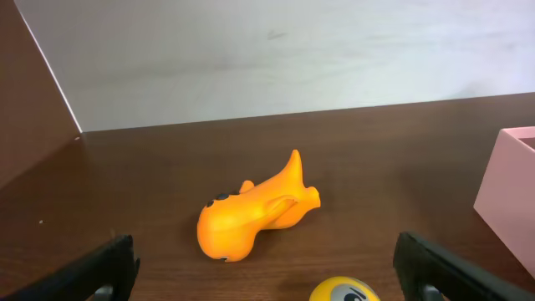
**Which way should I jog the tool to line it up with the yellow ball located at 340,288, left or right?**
right

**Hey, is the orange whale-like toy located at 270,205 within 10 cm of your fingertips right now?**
No

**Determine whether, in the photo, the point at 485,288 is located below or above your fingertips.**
Below

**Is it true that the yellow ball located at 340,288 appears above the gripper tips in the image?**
No

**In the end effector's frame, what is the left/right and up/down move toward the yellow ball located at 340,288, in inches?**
right by 2.1 and down by 4.0

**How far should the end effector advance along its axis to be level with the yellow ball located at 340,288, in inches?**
2.4

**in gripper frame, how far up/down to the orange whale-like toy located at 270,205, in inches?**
down by 4.0

